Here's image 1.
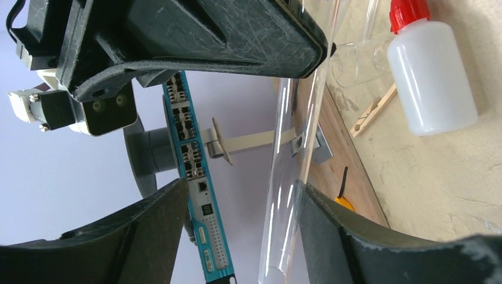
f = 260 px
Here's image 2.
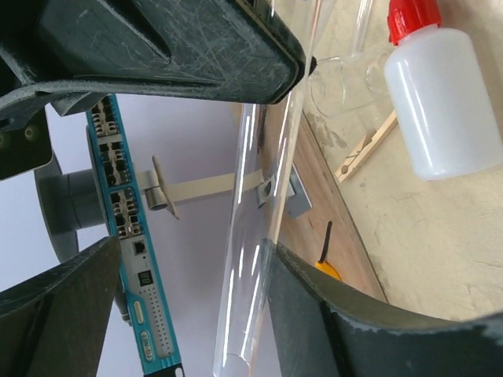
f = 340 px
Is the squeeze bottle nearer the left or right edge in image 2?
Right

